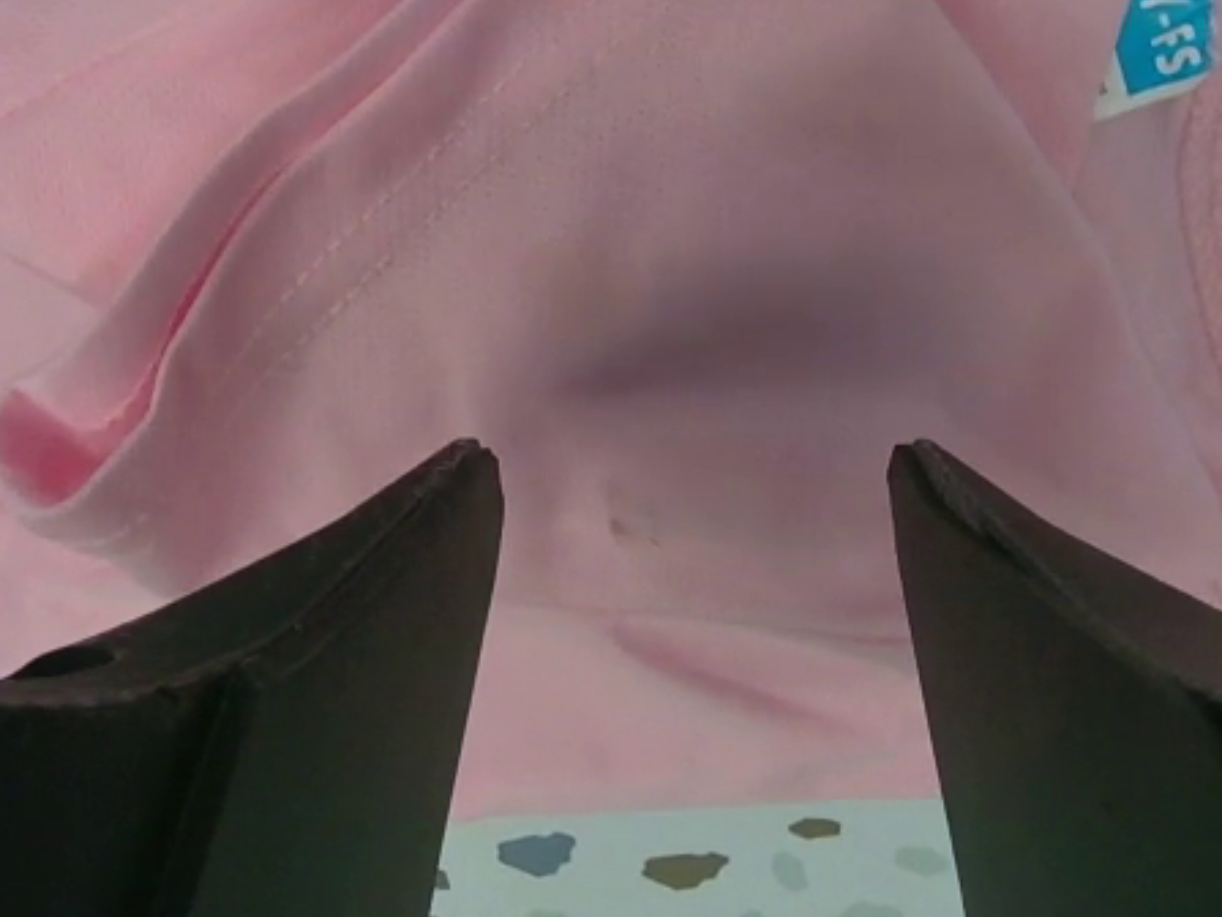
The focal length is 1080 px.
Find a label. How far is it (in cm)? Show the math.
Position in the image: (1155, 20)
Endpoints: (1127, 9), (1211, 34)
Size in pixels = √((1211 - 1127)² + (34 - 9)²) = 88 px
Actual size ≈ 1.2 cm
Depth = focal length × actual size / size in pixels = 1080 × 1.2 / 88 = 14.7 cm
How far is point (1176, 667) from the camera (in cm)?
7.2
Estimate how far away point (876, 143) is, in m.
0.15
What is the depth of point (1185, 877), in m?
0.06
